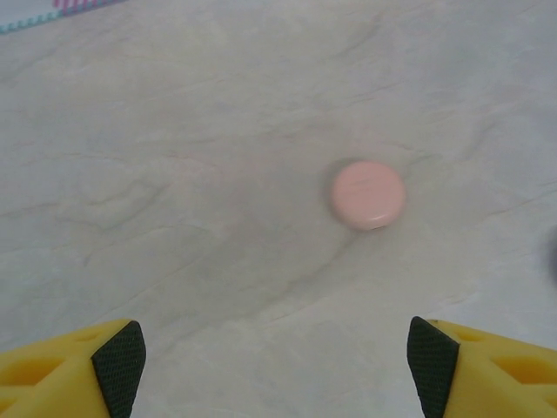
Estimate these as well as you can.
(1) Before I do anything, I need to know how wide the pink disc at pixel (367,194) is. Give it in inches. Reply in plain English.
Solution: Edge to edge, the pink disc at pixel (367,194) spans 2.0in.
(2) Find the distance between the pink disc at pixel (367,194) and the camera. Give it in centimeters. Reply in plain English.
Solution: The pink disc at pixel (367,194) is at a depth of 23.0cm.
